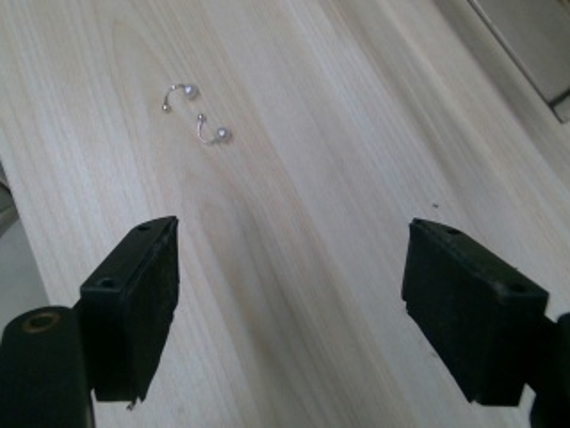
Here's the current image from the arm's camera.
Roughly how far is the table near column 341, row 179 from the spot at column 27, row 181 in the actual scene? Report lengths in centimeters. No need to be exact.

13cm

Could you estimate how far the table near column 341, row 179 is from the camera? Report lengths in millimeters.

154mm

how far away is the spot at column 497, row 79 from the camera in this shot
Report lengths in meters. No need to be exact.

0.16m

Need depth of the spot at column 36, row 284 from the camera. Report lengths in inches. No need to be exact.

9in

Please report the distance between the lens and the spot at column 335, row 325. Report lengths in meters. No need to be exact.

0.14m

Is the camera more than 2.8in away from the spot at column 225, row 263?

yes

